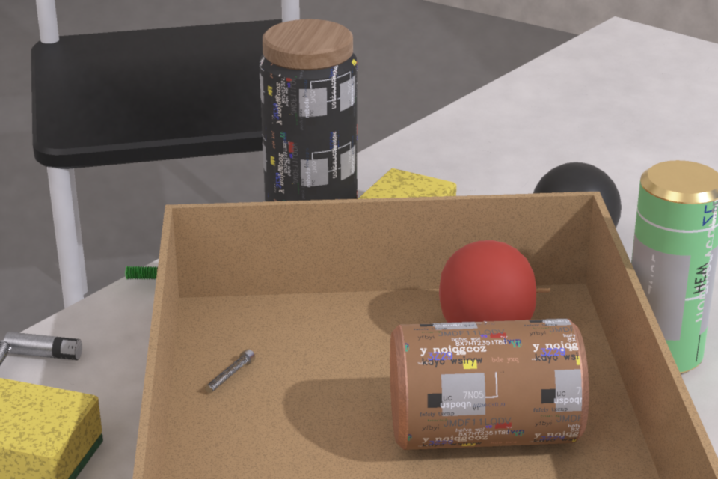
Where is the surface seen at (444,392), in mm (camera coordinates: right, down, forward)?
(49, 87, 811)

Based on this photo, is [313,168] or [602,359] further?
[313,168]

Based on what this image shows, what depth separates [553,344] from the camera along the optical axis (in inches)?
32.43

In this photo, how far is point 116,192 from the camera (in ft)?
9.039

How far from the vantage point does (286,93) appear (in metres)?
1.032

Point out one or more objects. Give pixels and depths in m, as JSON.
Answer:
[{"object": "bolt", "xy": [231, 370], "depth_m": 0.916}, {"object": "jar", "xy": [309, 111], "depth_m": 1.036}]

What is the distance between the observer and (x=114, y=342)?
960 millimetres

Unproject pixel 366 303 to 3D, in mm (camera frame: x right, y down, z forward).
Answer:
(5, 45, 997)

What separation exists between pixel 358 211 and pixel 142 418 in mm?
270

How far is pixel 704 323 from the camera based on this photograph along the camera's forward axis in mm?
911

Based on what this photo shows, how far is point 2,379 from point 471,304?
0.296 meters

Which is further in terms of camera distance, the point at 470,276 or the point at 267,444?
the point at 470,276

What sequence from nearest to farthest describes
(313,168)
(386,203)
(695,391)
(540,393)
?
(540,393), (695,391), (386,203), (313,168)

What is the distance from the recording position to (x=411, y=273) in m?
1.005

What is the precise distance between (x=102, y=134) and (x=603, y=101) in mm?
842

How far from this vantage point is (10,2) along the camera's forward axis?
366.3 centimetres

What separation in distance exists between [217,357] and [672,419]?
30.5 centimetres

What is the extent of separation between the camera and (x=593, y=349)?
3.106ft
